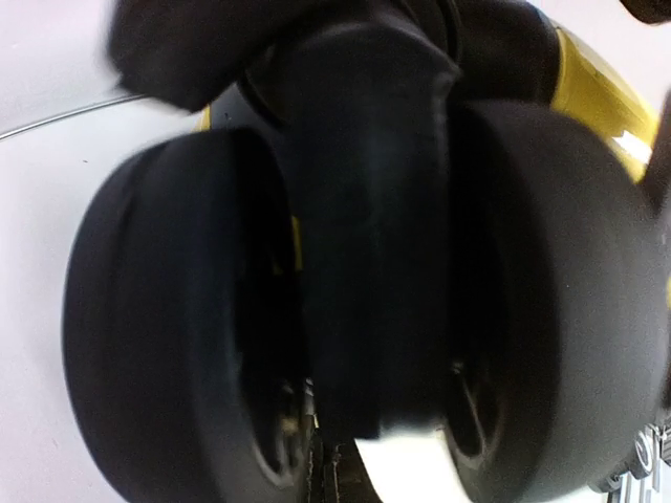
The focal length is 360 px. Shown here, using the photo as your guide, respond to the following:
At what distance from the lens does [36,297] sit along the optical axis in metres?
0.189

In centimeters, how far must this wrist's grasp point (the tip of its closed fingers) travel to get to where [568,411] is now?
7.3

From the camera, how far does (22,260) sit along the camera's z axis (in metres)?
0.201

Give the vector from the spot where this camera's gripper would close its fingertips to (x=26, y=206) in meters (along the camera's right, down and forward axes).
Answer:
(-0.256, -0.086, 0.138)

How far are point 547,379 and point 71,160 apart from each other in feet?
1.275

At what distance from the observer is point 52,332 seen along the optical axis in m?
0.179

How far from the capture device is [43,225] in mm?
227

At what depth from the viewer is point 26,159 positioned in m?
0.264

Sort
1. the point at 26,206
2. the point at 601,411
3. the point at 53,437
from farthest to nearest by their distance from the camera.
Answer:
1. the point at 26,206
2. the point at 53,437
3. the point at 601,411

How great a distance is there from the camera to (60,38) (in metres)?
0.287

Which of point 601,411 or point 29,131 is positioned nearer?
point 601,411

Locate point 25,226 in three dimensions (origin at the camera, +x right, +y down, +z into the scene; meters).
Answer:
(-0.244, -0.016, 0.219)

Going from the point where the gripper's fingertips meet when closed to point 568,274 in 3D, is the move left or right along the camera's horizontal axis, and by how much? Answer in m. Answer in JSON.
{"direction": "right", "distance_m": 0.032}

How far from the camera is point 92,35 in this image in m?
0.320

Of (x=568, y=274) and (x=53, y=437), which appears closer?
(x=568, y=274)

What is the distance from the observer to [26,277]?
0.194m

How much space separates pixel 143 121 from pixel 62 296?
0.828 ft

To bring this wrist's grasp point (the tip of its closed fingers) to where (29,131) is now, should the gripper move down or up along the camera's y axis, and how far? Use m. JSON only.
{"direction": "up", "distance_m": 0.181}

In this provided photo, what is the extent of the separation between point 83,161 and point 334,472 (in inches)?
14.02

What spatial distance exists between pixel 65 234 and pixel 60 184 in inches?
2.62

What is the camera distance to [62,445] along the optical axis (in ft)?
0.453

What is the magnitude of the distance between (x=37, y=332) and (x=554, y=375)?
258 mm

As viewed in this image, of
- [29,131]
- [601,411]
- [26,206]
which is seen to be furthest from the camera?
[29,131]

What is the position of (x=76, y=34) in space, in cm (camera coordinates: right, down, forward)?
(-29.8, -25.2, 30.1)

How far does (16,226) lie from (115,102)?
23.8 cm

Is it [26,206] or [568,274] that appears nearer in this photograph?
[568,274]

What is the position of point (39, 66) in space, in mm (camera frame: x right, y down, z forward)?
(-335, -210, 287)
